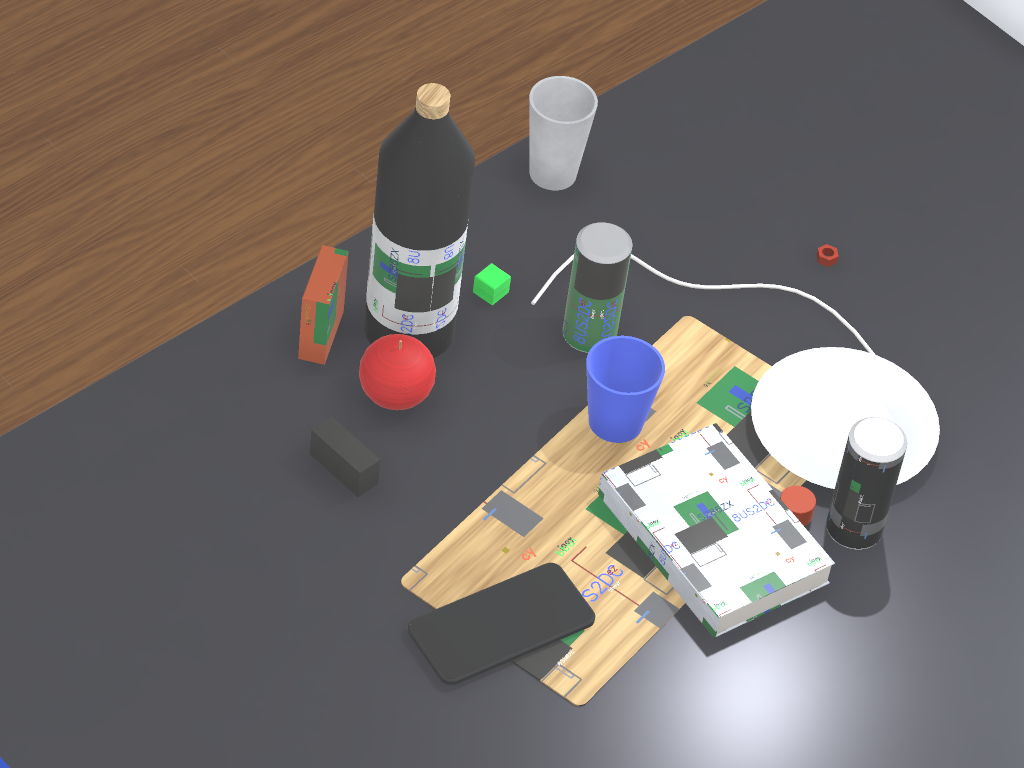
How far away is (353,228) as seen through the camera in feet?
13.479

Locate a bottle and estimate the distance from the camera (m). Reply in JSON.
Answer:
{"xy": [420, 225], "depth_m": 3.025}

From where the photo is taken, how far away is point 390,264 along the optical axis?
10.092 feet

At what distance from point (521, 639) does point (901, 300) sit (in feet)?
1.938

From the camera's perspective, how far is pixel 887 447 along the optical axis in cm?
297.2

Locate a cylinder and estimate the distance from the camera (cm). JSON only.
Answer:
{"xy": [799, 502], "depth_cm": 306.5}

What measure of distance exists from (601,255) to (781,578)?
0.352 m

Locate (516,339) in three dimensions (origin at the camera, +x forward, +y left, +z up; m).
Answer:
(3.198, -0.004, 0.043)

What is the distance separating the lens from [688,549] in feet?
9.859

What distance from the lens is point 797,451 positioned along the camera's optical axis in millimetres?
3125

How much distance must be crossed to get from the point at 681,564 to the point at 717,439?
156mm

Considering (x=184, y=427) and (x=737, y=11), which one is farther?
(x=737, y=11)

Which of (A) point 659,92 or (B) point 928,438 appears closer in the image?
(B) point 928,438

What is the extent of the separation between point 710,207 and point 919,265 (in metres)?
0.217

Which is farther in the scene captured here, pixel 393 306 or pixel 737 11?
pixel 737 11

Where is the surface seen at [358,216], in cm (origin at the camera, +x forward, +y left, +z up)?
(412.3, 19.1, 20.8)

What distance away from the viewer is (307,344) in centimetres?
313.7

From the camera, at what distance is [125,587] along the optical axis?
295.7 cm

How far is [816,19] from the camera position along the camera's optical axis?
3.543m
